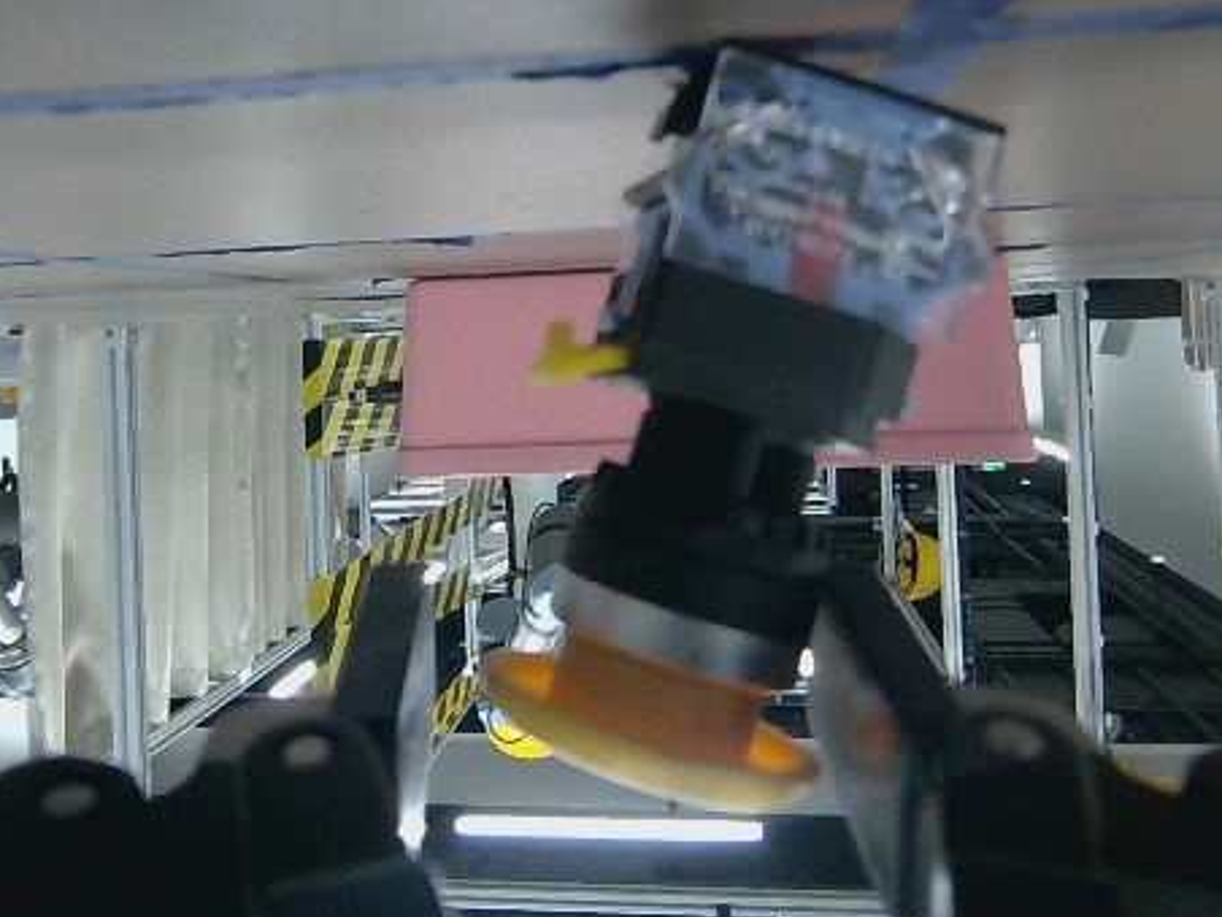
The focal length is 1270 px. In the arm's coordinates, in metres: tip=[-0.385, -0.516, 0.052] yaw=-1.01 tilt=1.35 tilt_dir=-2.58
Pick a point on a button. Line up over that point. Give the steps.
Button: at (669, 718)
Spot straight below the gripper: (604, 91)
Offset right in the image ≈ 0.004 m
Offset up in the image ≈ 0.023 m (as if seen from straight overhead; perspective puts the point's pixel below the landing spot)
Image right, in the arm's axes = (cos(yaw), sin(yaw)) = (cos(-1.01), sin(-1.01)) = (0.532, -0.847)
Image up, in the arm's axes = (-sin(yaw), cos(yaw)) = (0.847, 0.532)
Move = offset right × image right + offset up × image up = 0.004 × (0.532, -0.847) + 0.023 × (0.847, 0.532) = (0.022, 0.009) m
New position = tip + move = (-0.385, -0.516) + (0.022, 0.009) = (-0.363, -0.507) m
Length of the move = √(0.022² + 0.009²) = 0.024 m
Lined up before moving (within 0.02 m)? 0.024 ≥ 0.02, so no
